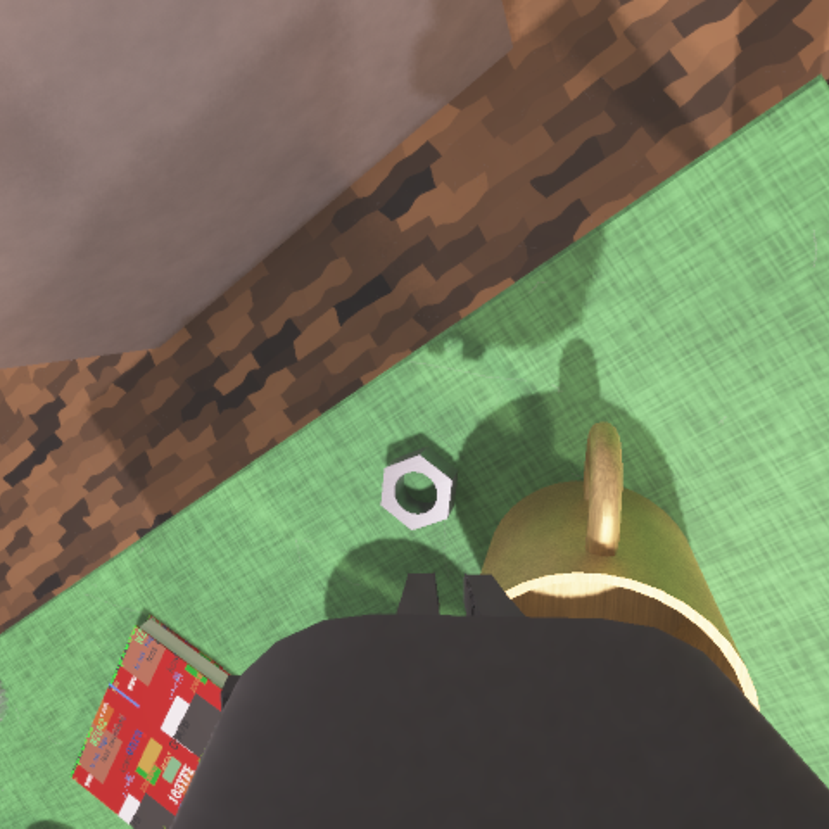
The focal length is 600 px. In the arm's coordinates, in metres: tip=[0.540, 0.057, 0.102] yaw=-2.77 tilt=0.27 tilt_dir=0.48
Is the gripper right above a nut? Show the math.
Nut: pixel (410, 505)
Going straight down, the gripper lands at: (500, 465)
Gap right in the image ≈ -0.042 m
Gap up in the image ≈ -0.021 m
Image right, in the arm's axes = (cos(yaw), sin(yaw)) = (cos(-2.77), sin(-2.77)) = (-0.932, -0.363)
Image up, in the arm's axes = (-sin(yaw), cos(yaw)) = (0.363, -0.932)
Move = gap right · image right + gap up · image up = -0.042 · (-0.932, -0.363) + (-0.021) · (0.363, -0.932) = (0.032, 0.035) m
New position = tip + move = (0.540, 0.057) + (0.032, 0.035) = (0.572, 0.092) m
Distance to move = √(0.032² + 0.035²) = 0.047 m
Lined up (within 0.02 m)? 0.047 ≥ 0.02, so no
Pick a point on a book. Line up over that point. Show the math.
Book: pixel (151, 727)
Going straight down, the gripper lands at: (500, 465)
Gap right in the image ≈ -0.201 m
Gap up in the image ≈ -0.179 m
Image right, in the arm's axes = (cos(yaw), sin(yaw)) = (cos(-2.77), sin(-2.77)) = (-0.932, -0.363)
Image up, in the arm's axes = (-sin(yaw), cos(yaw)) = (0.363, -0.932)
Move = gap right · image right + gap up · image up = -0.201 · (-0.932, -0.363) + (-0.179) · (0.363, -0.932) = (0.122, 0.240) m
New position = tip + move = (0.540, 0.057) + (0.122, 0.240) = (0.662, 0.297) m
Distance to move = √(0.122² + 0.240²) = 0.269 m
Lined up already (within 0.02 m)? 0.269 ≥ 0.02, so no
